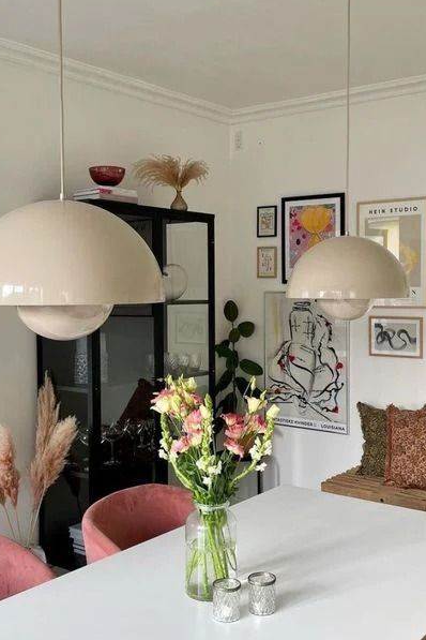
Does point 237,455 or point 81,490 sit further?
point 81,490

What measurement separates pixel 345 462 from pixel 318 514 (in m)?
1.89

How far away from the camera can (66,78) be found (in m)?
3.76

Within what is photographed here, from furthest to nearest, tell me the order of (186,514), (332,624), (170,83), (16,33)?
(170,83) > (16,33) > (186,514) > (332,624)

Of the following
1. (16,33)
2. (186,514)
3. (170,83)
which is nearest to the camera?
(186,514)

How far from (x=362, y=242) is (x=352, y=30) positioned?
1.54 metres

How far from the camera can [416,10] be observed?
3.06 metres

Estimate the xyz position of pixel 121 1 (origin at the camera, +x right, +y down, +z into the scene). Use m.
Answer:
(-0.36, -1.24, 2.89)

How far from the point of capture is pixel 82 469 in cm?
365

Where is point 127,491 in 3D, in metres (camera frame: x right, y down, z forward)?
(-0.31, 0.62, 2.73)

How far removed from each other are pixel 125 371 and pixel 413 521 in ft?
5.47

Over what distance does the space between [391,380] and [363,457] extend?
46 centimetres

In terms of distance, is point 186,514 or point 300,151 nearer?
point 186,514

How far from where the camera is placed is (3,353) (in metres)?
3.48

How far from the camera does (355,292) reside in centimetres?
207

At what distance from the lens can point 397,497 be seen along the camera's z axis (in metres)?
3.89

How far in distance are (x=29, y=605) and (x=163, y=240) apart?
2354 mm

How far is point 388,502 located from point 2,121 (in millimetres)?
2664

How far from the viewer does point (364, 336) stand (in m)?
4.41

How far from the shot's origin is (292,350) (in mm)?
4705

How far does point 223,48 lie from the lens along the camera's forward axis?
350 centimetres

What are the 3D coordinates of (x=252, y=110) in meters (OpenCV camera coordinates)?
(0.25, -1.32, 4.74)

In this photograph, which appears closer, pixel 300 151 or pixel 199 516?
pixel 199 516
